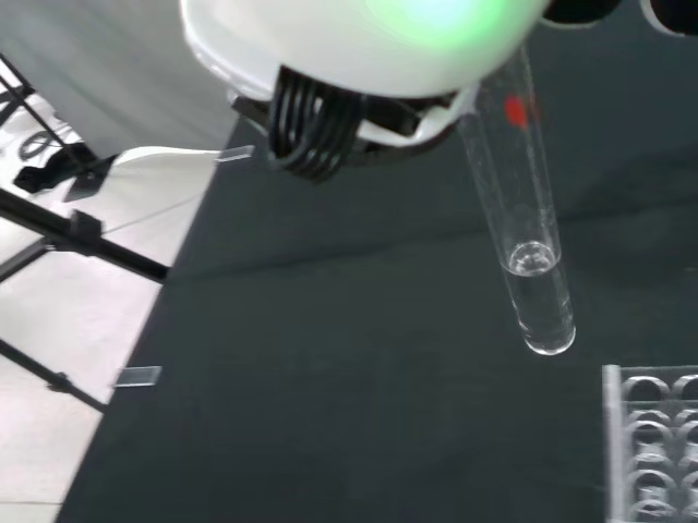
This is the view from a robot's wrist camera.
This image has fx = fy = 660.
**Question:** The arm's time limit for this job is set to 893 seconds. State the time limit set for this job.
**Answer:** The time limit for this job is 893 seconds.

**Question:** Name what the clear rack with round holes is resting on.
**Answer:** The dark table surface

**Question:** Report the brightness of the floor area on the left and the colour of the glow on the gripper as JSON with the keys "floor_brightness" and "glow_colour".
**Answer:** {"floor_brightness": "very bright", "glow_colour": "green"}

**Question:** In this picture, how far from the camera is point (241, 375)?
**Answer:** 53.4 cm

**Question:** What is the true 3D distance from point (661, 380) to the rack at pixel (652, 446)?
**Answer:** 5.6 cm

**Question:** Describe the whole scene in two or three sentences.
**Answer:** A white robot gripper with a green glow and a bundle of black cables holds a clear tube, partly filled with clear liquid, over a dark surface. A clear rack with round openings sits at the lower right. At the left, a pale floor and some black metal legs or poles can be seen beyond the edge of the surface.

